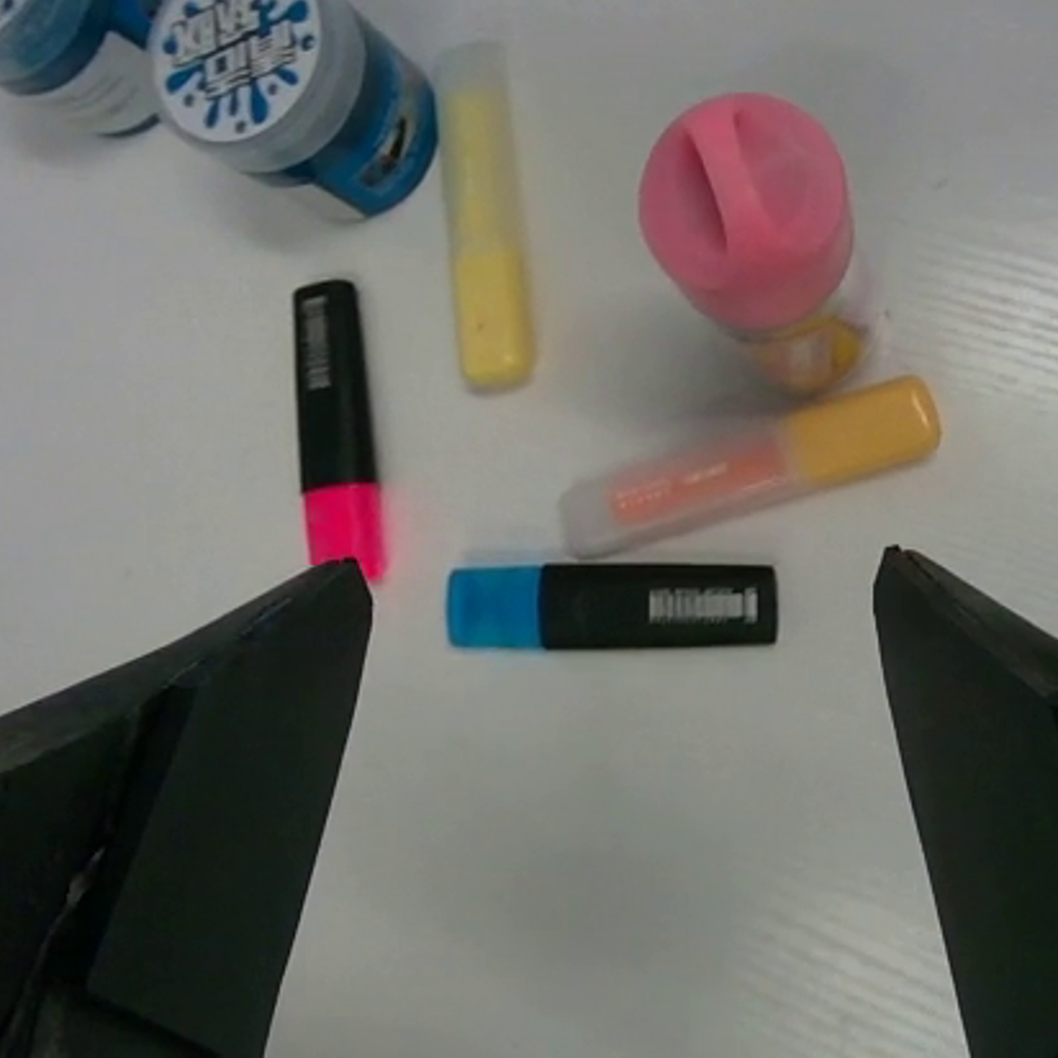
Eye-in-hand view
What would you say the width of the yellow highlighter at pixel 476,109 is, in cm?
Probably around 2.4 cm.
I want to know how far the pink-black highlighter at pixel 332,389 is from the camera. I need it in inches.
I'd say 13.4 in.
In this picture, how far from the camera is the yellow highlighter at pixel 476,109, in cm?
Roughly 34.0 cm.
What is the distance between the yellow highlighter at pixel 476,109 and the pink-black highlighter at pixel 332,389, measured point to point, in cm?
Just about 10.6 cm.
